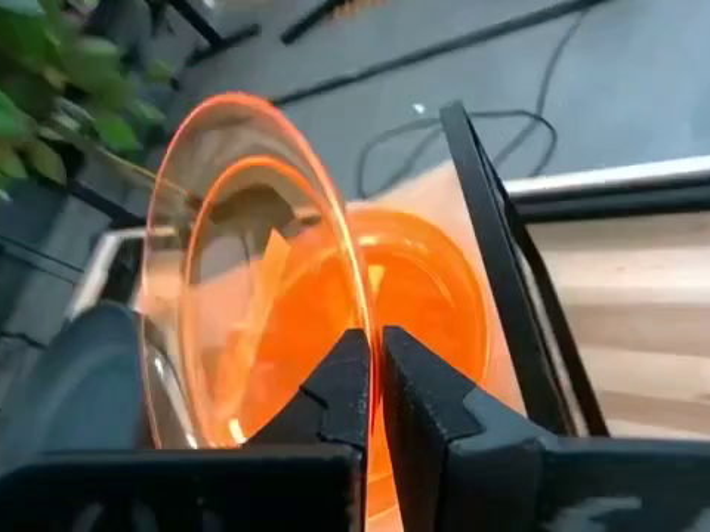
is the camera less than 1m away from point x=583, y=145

No.

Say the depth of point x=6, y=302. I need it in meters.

2.987m.

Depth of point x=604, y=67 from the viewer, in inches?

60.2in.

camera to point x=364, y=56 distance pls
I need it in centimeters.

230.1cm.

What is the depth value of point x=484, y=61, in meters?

1.840m.

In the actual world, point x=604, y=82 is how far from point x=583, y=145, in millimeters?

238mm.

